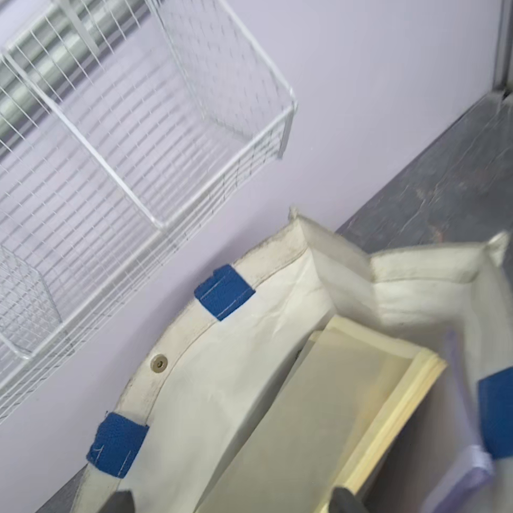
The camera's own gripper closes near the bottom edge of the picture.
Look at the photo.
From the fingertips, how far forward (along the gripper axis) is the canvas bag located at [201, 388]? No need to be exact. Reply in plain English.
Something like 20 cm.
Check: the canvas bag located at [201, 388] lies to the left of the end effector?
Yes
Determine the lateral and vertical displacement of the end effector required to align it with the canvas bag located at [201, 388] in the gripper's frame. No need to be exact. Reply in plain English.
Move the gripper 2 cm to the left and 12 cm down.
